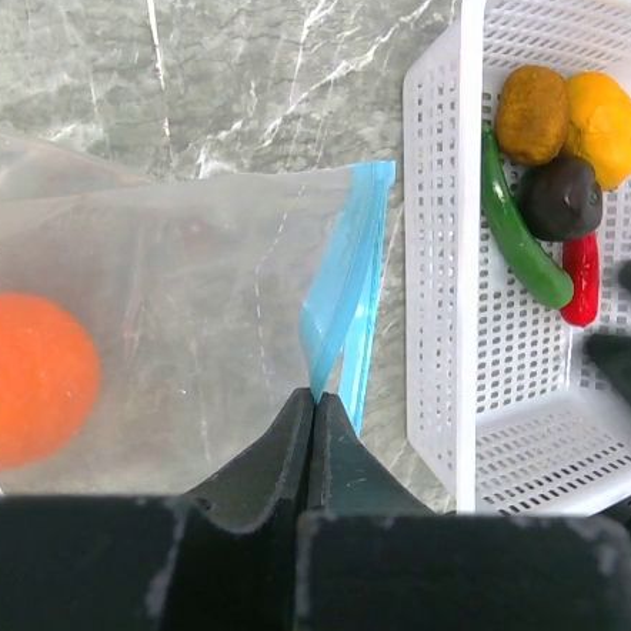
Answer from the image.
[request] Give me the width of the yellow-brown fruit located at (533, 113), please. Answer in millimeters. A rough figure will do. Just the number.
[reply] 52
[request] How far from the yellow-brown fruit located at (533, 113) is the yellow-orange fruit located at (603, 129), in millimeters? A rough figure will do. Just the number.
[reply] 63
